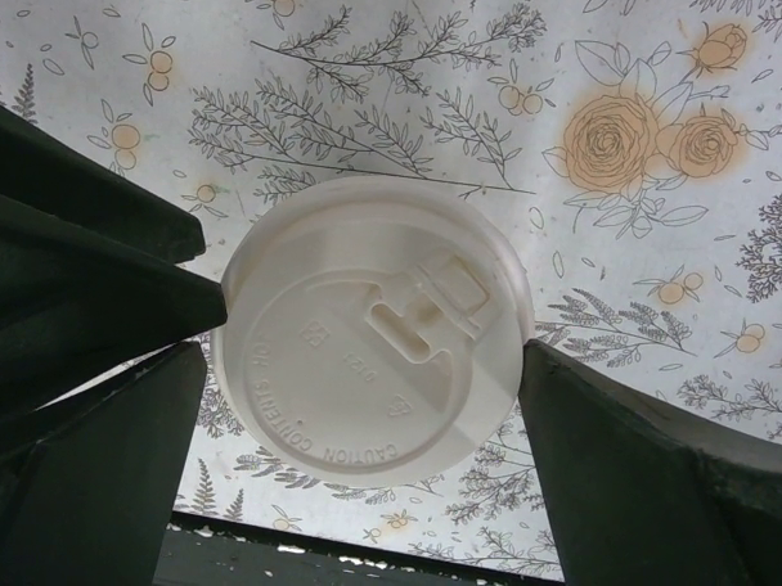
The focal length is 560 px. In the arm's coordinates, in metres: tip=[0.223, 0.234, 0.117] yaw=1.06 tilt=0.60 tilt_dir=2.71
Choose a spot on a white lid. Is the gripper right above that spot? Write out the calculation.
White lid: pixel (372, 336)
Where the gripper would land: (357, 352)
Error right in the picture ≈ 0.004 m
Error up in the picture ≈ 0.007 m
Picture right, in the arm's axes = (cos(yaw), sin(yaw)) = (cos(1.06), sin(1.06)) = (0.489, 0.872)
Picture up, in the arm's axes = (-sin(yaw), cos(yaw)) = (-0.872, 0.489)
Move = error right × picture right + error up × picture up = 0.004 × (0.489, 0.872) + 0.007 × (-0.872, 0.489) = (-0.004, 0.007) m
New position = tip + move = (0.223, 0.234) + (-0.004, 0.007) = (0.219, 0.241) m
Length of the move = √((-0.004)² + 0.007²) = 0.008 m
Lined up (within 0.02 m)? 0.008 < 0.02, so yes
